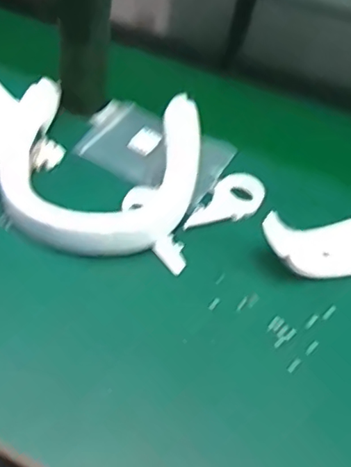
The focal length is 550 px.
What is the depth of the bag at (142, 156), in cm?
60.6
